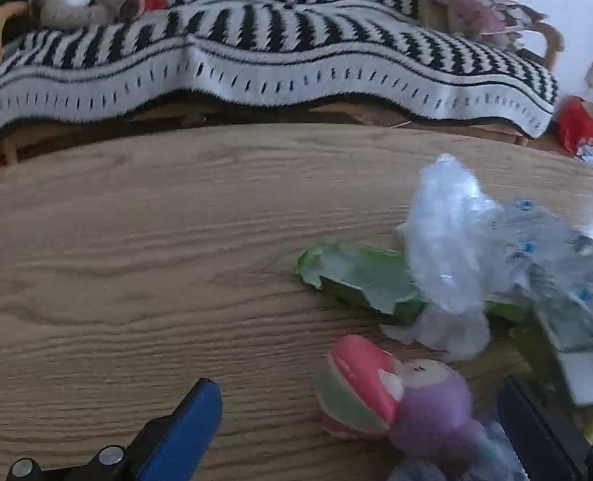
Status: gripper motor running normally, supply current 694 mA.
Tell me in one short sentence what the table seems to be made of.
The table seems to be made of wood.
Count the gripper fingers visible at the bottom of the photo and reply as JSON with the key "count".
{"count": 2}
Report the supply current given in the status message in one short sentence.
The supply current is 694 mA.
Please identify which of the spot at pixel (401,399) and pixel (100,24) is nearest the camera.
The spot at pixel (401,399), I think.
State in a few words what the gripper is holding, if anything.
Nothing
